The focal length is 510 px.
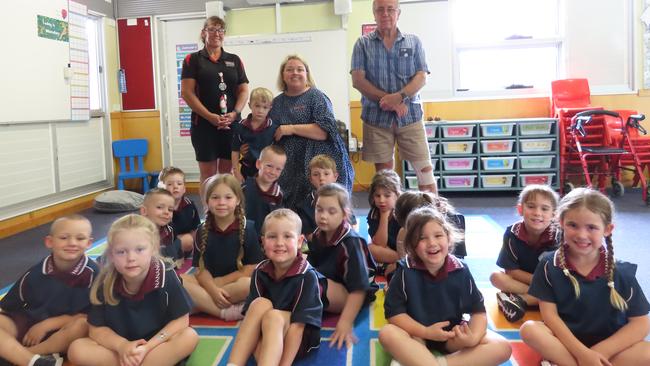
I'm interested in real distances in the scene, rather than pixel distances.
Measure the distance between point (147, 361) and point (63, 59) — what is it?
3909mm

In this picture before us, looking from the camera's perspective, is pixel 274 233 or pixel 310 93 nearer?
pixel 274 233

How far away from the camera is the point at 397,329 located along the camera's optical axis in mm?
1643

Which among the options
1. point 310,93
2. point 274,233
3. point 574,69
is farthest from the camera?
point 574,69

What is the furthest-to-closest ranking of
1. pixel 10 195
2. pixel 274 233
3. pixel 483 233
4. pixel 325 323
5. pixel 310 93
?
pixel 10 195 > pixel 483 233 > pixel 310 93 > pixel 325 323 > pixel 274 233

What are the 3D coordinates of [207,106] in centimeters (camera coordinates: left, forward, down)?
(74, 324, -48)

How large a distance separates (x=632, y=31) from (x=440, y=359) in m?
4.71

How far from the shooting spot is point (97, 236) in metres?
3.84

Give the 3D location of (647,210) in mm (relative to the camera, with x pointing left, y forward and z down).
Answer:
(-2537, 4031, 216)

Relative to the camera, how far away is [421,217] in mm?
1728

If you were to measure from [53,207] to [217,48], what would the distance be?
2.48 m

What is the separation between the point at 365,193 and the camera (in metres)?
5.48

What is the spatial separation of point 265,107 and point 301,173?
431 mm

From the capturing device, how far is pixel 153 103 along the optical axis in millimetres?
5859

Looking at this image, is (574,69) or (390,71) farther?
(574,69)

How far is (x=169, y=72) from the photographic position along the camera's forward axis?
19.0 ft

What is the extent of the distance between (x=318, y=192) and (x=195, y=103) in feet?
4.40

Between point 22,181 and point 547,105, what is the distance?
4907 millimetres

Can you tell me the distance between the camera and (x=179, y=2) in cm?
564

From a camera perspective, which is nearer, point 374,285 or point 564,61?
point 374,285

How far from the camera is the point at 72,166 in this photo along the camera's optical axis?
4.95m

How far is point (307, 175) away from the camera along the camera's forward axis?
2.91 m

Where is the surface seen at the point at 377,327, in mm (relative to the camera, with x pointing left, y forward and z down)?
(-206, 2016, 568)
